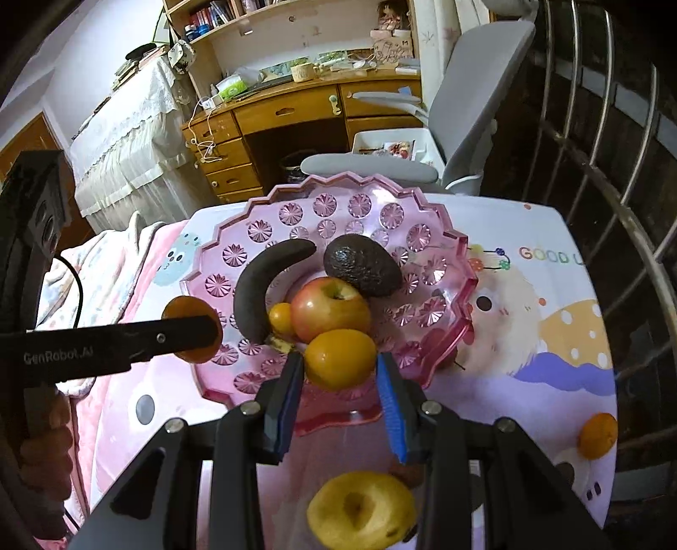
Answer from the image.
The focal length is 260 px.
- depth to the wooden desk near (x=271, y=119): 92.9cm
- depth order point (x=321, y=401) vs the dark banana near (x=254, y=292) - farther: the dark banana near (x=254, y=292)
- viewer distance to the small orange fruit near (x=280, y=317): 23.8cm
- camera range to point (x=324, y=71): 93.6cm
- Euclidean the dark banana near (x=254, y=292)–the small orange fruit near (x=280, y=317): 4.0cm
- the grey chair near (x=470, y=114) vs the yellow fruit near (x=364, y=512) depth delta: 23.3cm
